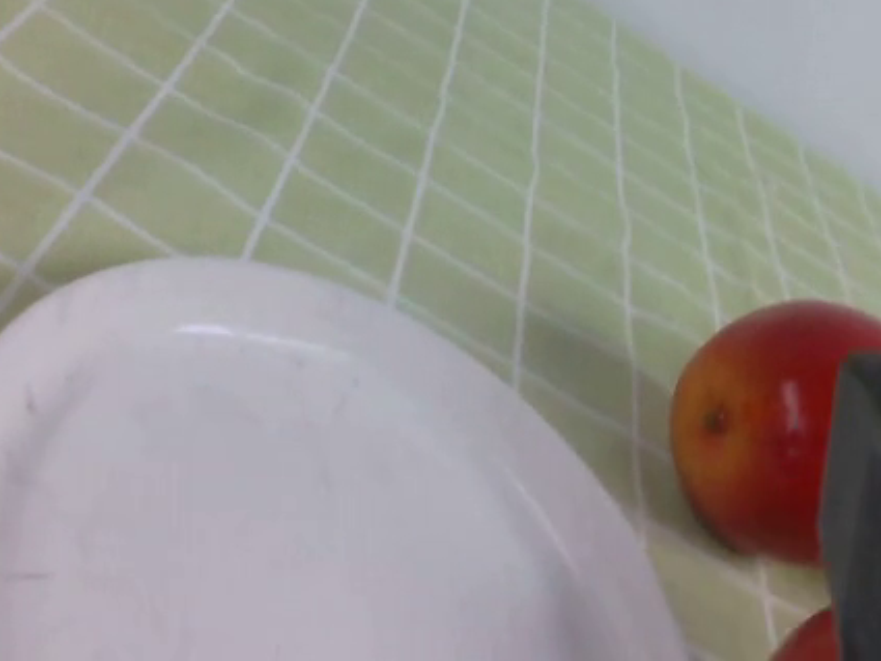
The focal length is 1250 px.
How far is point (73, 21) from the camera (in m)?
0.42
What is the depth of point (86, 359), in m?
0.29
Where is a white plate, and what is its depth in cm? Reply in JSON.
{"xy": [262, 477], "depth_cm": 30.5}
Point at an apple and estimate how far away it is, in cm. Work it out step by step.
Pixel: (757, 423)
Endpoints: (719, 539), (824, 302)
Size in the image = √((824 − 719)² + (539 − 302)²) = 259 px
Actual size ≈ 8.0 cm
Distance from the camera = focal length × actual size / size in the image = 1250 × 8.0 / 259 = 38.6 cm
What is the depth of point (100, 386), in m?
0.30
